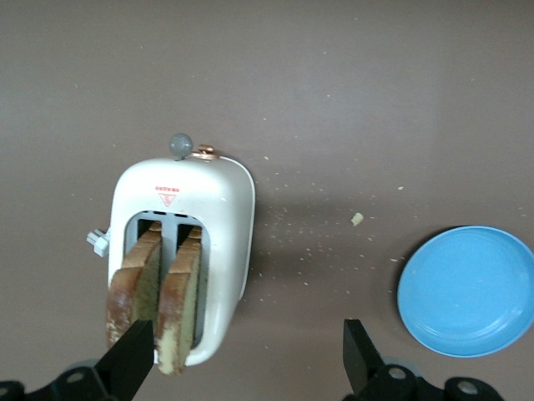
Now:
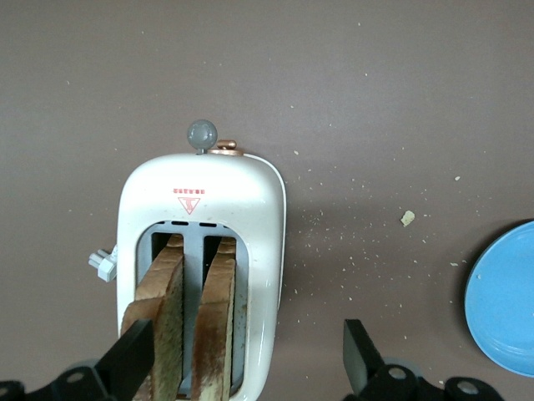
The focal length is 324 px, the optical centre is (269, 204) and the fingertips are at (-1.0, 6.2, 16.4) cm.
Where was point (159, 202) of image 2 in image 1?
[144, 196]
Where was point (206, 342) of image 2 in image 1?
[169, 299]
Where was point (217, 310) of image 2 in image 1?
[179, 278]
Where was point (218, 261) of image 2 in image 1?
[187, 244]
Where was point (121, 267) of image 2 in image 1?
[113, 245]
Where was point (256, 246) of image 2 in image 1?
[217, 234]
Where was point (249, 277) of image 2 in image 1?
[210, 257]
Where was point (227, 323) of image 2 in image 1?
[187, 289]
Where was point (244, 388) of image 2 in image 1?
[203, 343]
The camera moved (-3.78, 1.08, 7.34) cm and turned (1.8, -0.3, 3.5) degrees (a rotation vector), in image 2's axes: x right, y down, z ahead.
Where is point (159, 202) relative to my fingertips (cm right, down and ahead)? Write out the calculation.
Same point in image 1: (144, 196)
Lens distortion: small
Without the rotation = (144, 196) rotated by (-1.8, 0.3, -3.5) degrees = (146, 214)
Shift in x = 146 - 159 = -13 px
Pixels from centre = 146 - 269 = -123 px
Depth = (focal length · move right - pixels from centre · move ahead) / shift = (324 · (-3.78) - (-123) · 7.34) / (-13) = (-1224.72 - (-902.82)) / (-13) = -321.9 / (-13) = 24.8 cm
Right of the camera = (x - centre x) · depth / focal length = (159 - 269) · 24.8 / 324 = -8.4 cm
Down from the camera = (y - centre y) · depth / focal length = (202 - 204) · 24.8 / 324 = -0.2 cm
Offset = (right, down, depth) - fingertips = (-8.4, -0.2, 24.8) - (-1.0, 6.2, 16.4) = (-7.4, -6.4, 8.4) cm
Between the fingers? no
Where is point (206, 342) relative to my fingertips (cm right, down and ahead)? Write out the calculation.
Same point in image 1: (169, 299)
Lens distortion: small
Without the rotation = (169, 299) rotated by (-1.8, 0.3, -3.5) degrees = (176, 316)
Shift in x = 176 - 206 = -30 px
Pixels from centre = 176 - 269 = -93 px
Depth = (focal length · move right - pixels from centre · move ahead) / shift = (324 · (-3.78) - (-93) · 7.34) / (-30) = (-1224.72 - (-682.62)) / (-30) = -542.1 / (-30) = 18.1 cm
Right of the camera = (x - centre x) · depth / focal length = (206 - 269) · 18.1 / 324 = -3.5 cm
Down from the camera = (y - centre y) · depth / focal length = (342 - 204) · 18.1 / 324 = 7.7 cm
Offset = (right, down, depth) - fingertips = (-3.5, 7.7, 18.1) - (-1.0, 6.2, 16.4) = (-2.5, 1.5, 1.7) cm
Between the fingers? maybe
